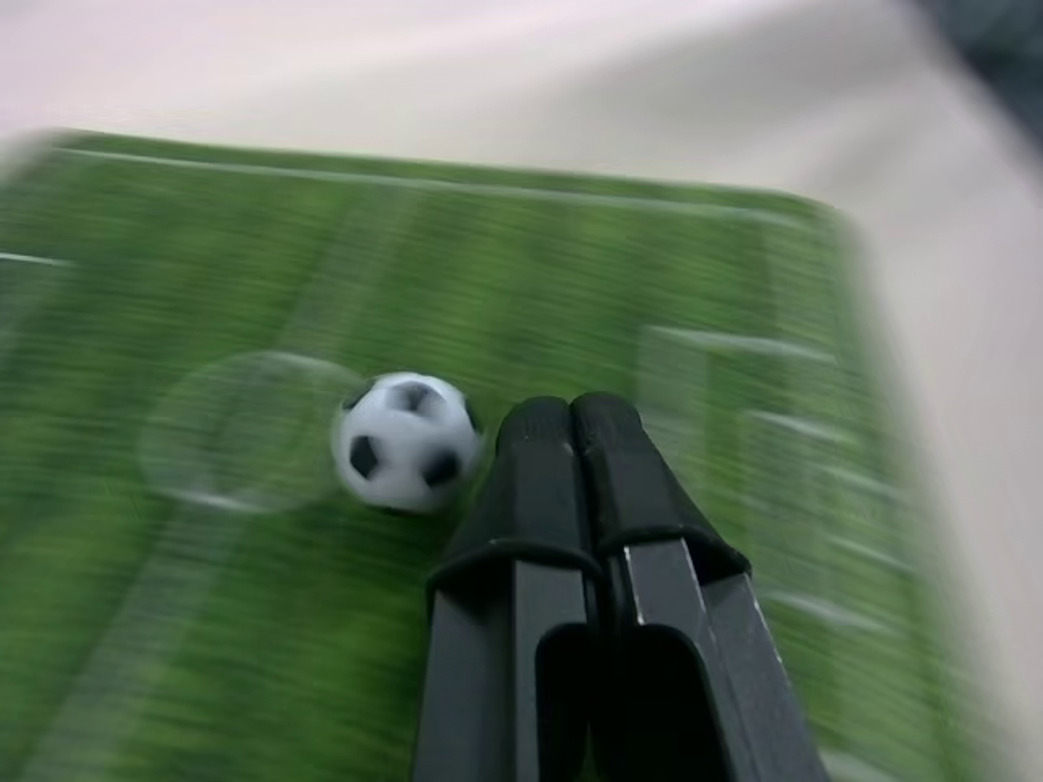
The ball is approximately 2.5 cm in width.
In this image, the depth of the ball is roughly 9.9 cm.
